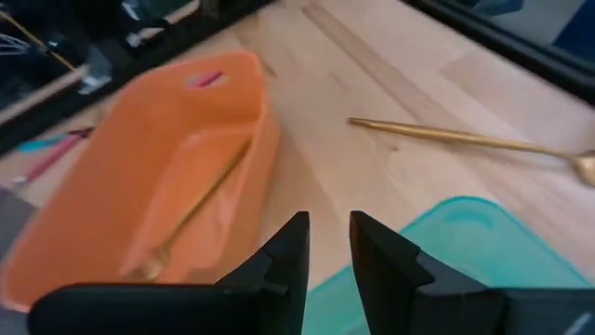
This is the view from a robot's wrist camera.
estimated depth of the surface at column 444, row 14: 306 mm
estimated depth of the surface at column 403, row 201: 209 mm
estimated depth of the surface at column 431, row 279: 60 mm
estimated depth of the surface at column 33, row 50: 1703 mm
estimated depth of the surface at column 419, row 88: 263 mm
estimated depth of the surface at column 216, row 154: 297 mm
